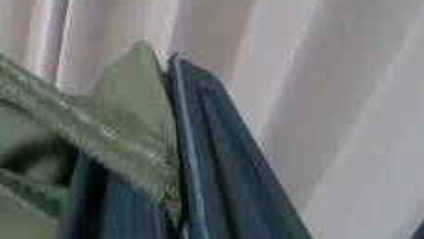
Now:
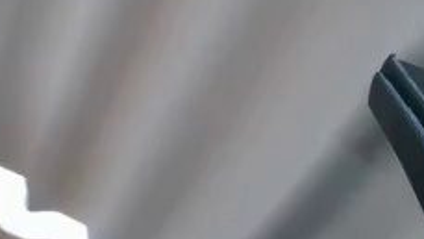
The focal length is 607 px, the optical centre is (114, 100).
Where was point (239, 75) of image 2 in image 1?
[324, 106]
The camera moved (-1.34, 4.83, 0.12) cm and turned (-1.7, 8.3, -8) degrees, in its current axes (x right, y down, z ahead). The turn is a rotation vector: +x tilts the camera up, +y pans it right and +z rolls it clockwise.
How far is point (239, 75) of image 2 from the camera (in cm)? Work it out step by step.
In image 1: (324, 106)
Lens distortion: small
Without the rotation = (324, 106) rotated by (1.7, -8.3, 8) degrees = (228, 110)
Parallax in y = 110 - 75 = 35 px
Pixels from centre = 110 - 100 = 10 px
Depth = (focal length * move down - pixels from centre * move ahead) / parallax = (607 * 4.83 - 10 * 0.12) / 35 = (2931.81 - 1.2) / 35 = 2930.61 / 35 = 83.7 cm
